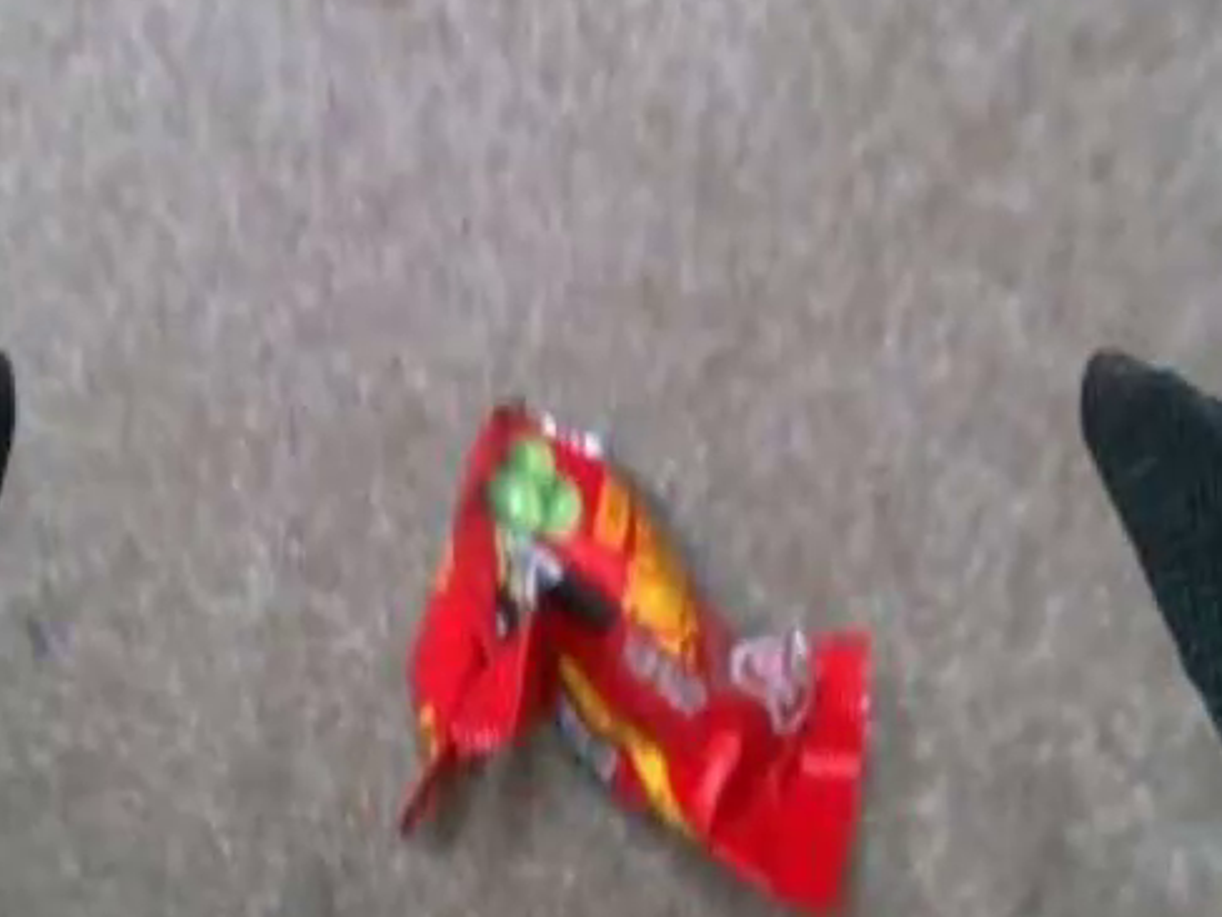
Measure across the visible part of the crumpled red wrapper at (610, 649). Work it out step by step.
Real span ≈ 7.5 cm
Endpoints: (424, 610), (873, 705)
Span in pixels = √((873 - 424)² + (705 - 610)²) = 459 px
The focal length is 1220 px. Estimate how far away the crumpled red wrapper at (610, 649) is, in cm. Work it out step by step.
Distance = focal length × real span / span in pixels = 1220 × 7.5 / 459 = 19.9 cm
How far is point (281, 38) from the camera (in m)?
0.260
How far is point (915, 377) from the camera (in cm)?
22.5
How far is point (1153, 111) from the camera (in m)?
0.239
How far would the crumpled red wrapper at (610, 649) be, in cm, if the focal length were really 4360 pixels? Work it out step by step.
Distance = focal length × real span / span in pixels = 4360 × 7.5 / 459 = 71.2 cm
